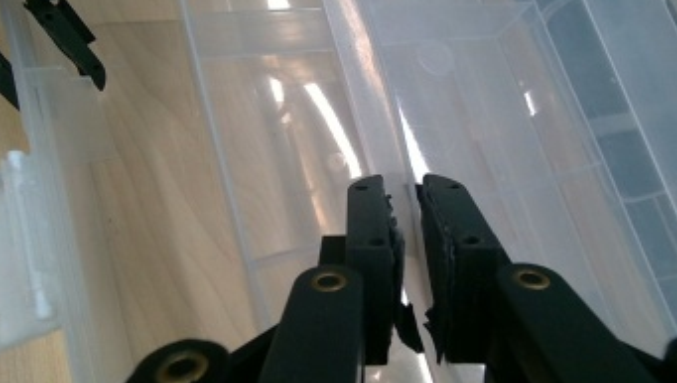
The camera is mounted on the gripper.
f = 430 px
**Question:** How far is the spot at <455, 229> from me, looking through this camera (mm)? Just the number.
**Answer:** 79

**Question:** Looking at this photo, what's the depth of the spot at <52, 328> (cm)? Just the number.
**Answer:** 16.1

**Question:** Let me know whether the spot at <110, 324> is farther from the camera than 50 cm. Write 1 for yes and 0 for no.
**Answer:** 0

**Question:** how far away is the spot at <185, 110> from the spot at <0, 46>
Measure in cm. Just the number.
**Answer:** 10.7

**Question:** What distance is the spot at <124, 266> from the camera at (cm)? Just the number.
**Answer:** 25.2

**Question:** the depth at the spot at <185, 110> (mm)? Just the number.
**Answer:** 289

